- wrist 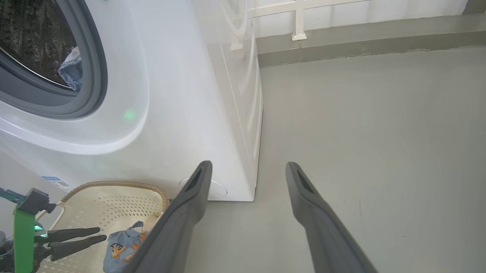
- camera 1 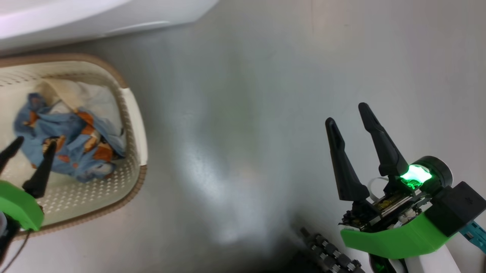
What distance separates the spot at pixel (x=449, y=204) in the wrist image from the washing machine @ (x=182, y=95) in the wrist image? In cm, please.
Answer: 50.8
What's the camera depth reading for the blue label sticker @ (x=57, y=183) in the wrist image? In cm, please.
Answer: 47.9
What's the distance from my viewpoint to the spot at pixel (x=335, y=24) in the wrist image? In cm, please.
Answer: 94.2
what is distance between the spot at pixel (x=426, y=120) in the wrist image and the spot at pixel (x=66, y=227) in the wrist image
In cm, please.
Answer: 92.2
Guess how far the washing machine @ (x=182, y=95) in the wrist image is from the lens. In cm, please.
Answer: 22.3
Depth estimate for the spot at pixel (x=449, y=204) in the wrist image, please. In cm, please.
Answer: 33.0
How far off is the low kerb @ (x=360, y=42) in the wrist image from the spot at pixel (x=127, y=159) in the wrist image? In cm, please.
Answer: 98.6
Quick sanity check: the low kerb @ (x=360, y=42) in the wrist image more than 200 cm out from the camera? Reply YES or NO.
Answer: NO.
